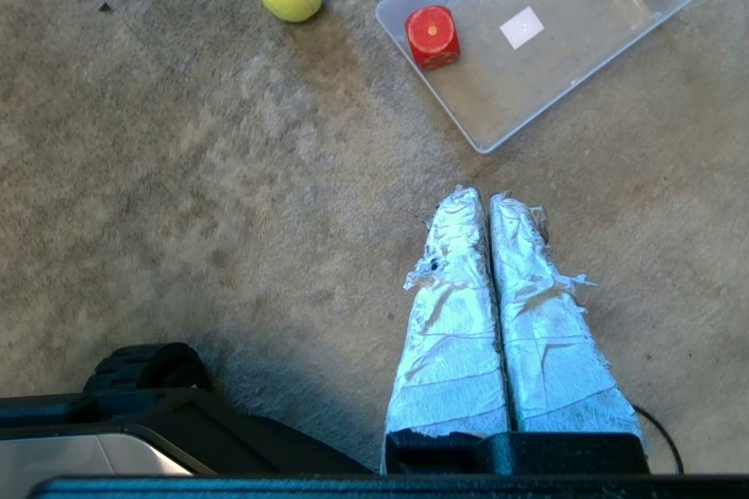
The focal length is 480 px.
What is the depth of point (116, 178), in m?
0.551
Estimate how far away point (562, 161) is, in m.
0.535
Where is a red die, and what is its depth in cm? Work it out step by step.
Pixel: (433, 36)
Edge pixels: (408, 43), (456, 31)
Size in the image = √((456 - 408)² + (43 - 31)²) = 49 px
True size ≈ 4.9 cm
Depth = focal length · true size / size in the image = 480 · 4.9 / 49 = 48.0 cm
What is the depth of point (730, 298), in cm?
54.0
